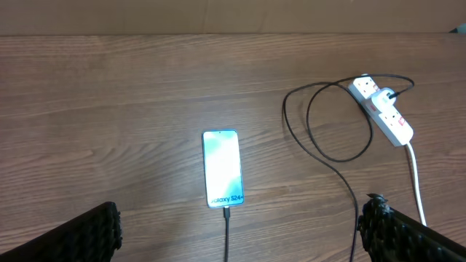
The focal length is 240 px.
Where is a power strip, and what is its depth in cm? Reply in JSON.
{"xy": [397, 129], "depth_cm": 59.7}
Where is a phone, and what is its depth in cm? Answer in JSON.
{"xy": [220, 144], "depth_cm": 50.7}
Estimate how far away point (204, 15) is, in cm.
51.9
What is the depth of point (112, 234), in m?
0.086
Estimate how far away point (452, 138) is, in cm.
66.6
